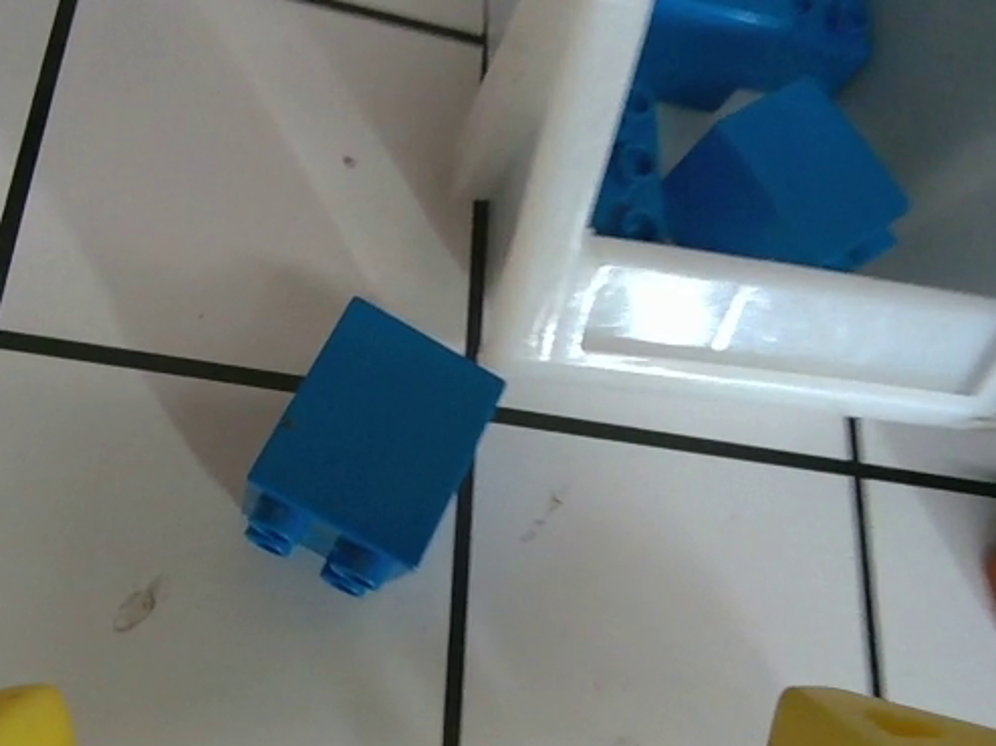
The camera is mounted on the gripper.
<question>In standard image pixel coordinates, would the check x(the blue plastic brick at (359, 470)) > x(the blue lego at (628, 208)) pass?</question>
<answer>no</answer>
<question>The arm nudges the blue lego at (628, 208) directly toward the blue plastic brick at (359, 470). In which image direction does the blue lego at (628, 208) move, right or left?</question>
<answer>left</answer>
